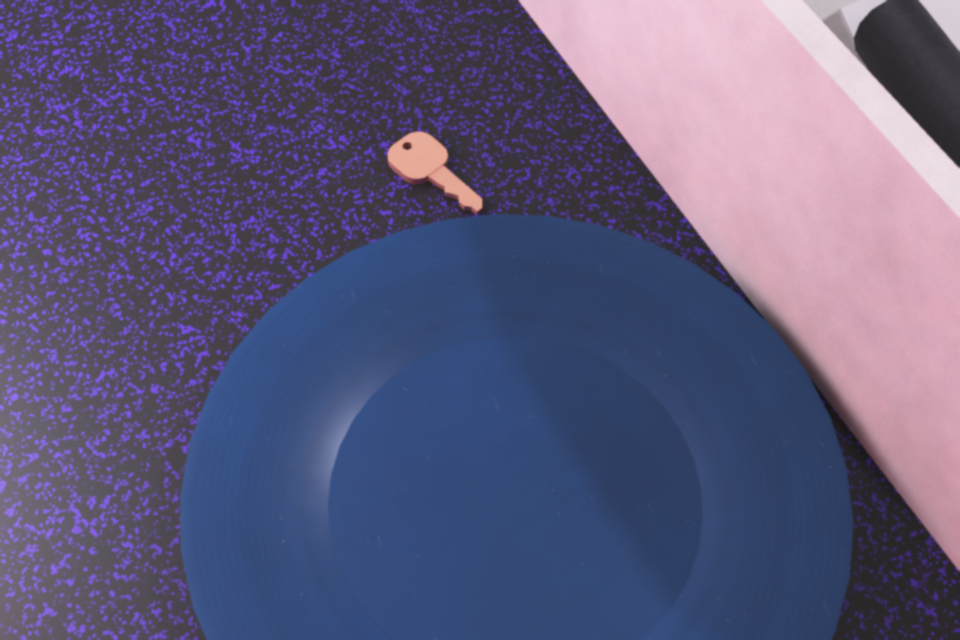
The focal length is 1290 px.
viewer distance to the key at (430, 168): 0.498 m
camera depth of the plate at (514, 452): 0.434 m
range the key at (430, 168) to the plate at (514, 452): 0.125 m
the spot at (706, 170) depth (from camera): 0.461 m
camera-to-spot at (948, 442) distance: 0.392 m
